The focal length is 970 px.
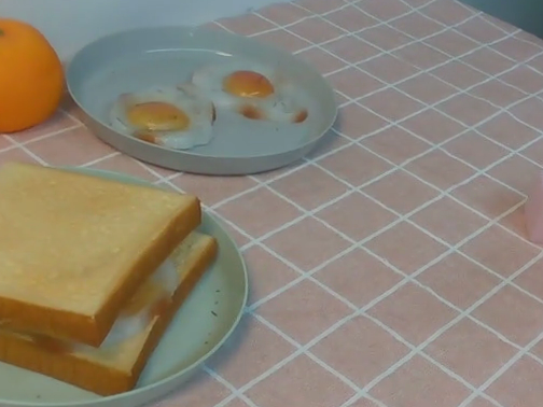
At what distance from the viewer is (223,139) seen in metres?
0.69

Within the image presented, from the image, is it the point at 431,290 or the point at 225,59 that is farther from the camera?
the point at 225,59

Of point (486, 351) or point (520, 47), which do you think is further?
point (520, 47)

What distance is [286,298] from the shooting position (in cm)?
56.1

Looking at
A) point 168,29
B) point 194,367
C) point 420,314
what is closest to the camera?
point 194,367

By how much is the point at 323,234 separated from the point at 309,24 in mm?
346

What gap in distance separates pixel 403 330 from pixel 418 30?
48.4 centimetres

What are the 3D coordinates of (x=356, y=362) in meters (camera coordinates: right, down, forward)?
(0.046, 0.086, 0.525)

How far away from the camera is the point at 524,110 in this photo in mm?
854

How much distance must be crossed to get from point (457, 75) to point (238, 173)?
318mm

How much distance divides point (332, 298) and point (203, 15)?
32.9 cm

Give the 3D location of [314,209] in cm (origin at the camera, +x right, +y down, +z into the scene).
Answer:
(2.8, 0.4, 64.7)

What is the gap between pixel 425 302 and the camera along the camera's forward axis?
0.58 meters

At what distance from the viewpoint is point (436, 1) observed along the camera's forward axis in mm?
1042

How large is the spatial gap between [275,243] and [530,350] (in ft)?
0.55

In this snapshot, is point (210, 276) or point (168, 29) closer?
point (210, 276)

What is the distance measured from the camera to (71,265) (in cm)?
46.6

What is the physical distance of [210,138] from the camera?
0.68 m

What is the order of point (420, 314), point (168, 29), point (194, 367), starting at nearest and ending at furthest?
point (194, 367) < point (420, 314) < point (168, 29)

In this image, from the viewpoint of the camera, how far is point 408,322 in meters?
0.56

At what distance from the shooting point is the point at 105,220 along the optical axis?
1.657ft

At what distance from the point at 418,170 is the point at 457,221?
0.07 metres

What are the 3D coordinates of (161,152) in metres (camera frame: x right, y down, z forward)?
(-0.071, -0.033, 0.635)
